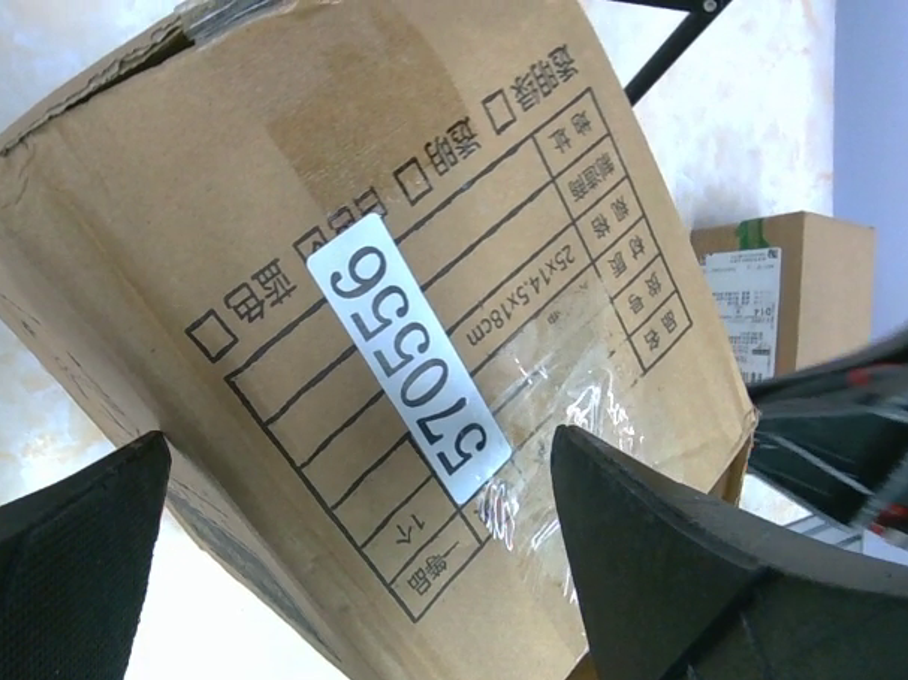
Input: is the white number sticker close enough for the fingertips if they can only reach 2 cm? Answer yes or no.
Output: No
Input: Going from the box at pixel <314, 168> to the white number sticker at pixel <359, 269>, what are the camera-frame left/right, up/down and forward/back distances? [centimeters]
Output: Right 0.9 cm, down 2.0 cm, forward 0.6 cm
